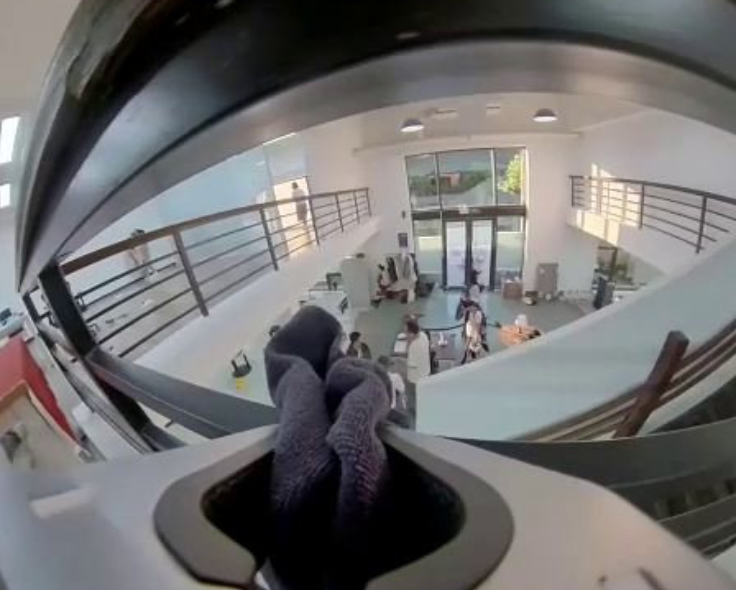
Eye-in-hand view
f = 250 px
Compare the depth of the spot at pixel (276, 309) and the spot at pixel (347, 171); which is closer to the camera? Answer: the spot at pixel (276, 309)
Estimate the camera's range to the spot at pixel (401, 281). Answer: 7.80m
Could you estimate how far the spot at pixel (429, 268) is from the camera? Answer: 7.84m
